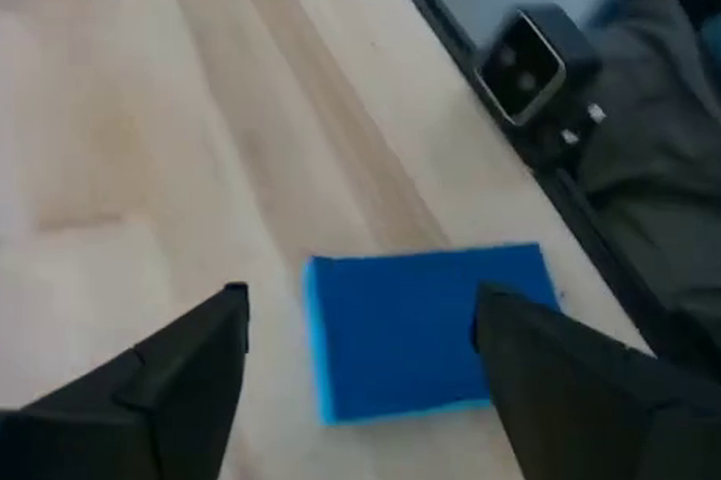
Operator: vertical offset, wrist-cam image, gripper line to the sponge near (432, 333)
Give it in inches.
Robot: down: 2.2 inches
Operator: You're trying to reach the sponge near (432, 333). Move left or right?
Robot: right
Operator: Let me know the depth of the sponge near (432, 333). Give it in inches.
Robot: approximately 7.8 inches
